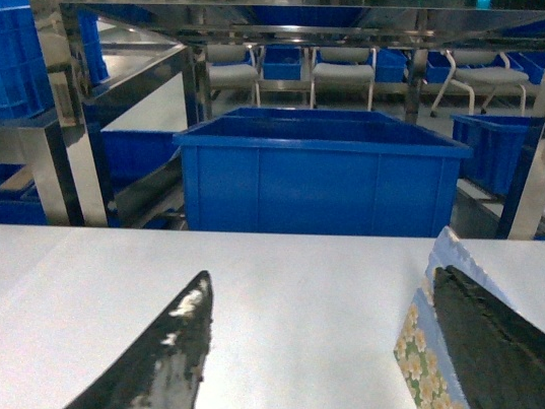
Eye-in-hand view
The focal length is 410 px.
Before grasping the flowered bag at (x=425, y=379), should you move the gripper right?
Yes.
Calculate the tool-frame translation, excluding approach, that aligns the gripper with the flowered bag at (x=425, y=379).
Right by 10.8 cm / down by 24.9 cm.
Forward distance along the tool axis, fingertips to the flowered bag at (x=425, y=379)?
~14.4 cm.
